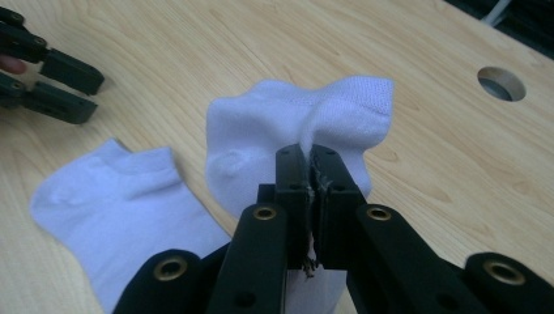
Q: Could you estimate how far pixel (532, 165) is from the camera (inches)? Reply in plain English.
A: The camera sees pixel (532, 165) at a depth of 9.8 inches.
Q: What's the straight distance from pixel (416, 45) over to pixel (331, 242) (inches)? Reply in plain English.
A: The real-world distance between pixel (416, 45) and pixel (331, 242) is approximately 12.4 inches.
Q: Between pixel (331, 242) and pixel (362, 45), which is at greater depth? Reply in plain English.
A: Depth comparison of pixel (331, 242) and pixel (362, 45): the farther is pixel (362, 45).
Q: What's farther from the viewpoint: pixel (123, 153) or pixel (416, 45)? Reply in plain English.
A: Checking pixel (123, 153) against pixel (416, 45), the farther from the camera turns out to be pixel (416, 45).
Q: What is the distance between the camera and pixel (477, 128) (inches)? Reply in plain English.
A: Pixel (477, 128) appears at a camera distance of 10.4 inches.
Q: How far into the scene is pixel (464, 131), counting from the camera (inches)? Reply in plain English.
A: In this image, the depth of pixel (464, 131) is roughly 10.3 inches.
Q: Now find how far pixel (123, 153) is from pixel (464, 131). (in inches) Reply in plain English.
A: The distance separating pixel (464, 131) and pixel (123, 153) is roughly 11.6 inches.
